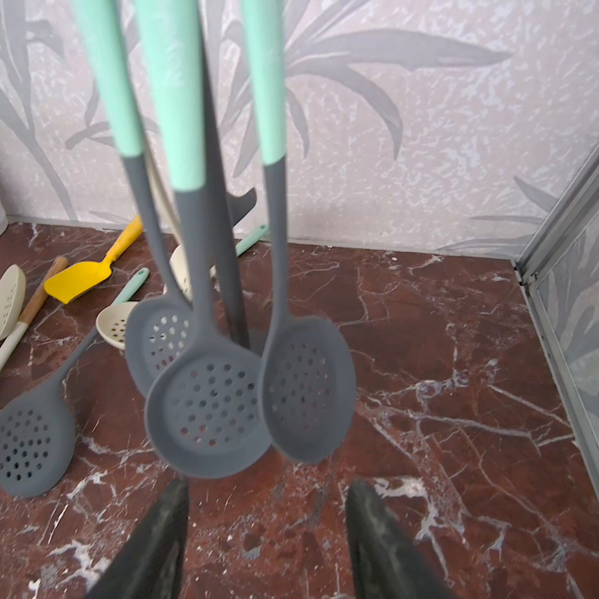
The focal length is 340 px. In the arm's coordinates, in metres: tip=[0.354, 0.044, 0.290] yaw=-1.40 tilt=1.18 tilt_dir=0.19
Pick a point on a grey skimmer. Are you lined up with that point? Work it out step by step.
Grey skimmer: pixel (307, 388)
Where the gripper would land, going straight down: (284, 577)
Offset right in the picture ≈ 0.023 m
Offset up in the picture ≈ 0.098 m
Picture right, in the arm's axes = (cos(yaw), sin(yaw)) = (cos(-1.40), sin(-1.40)) = (0.170, -0.985)
Picture up, in the arm's axes = (-sin(yaw), cos(yaw)) = (0.985, 0.170)
Move = offset right × picture right + offset up × picture up = 0.023 × (0.170, -0.985) + 0.098 × (0.985, 0.170) = (0.100, -0.006) m
Goal = tip + move = (0.354, 0.044) + (0.100, -0.006) = (0.454, 0.038) m
Length of the move = √(0.100² + (-0.006)²) = 0.100 m
Lined up (within 0.02 m)? 0.100 ≥ 0.02, so no
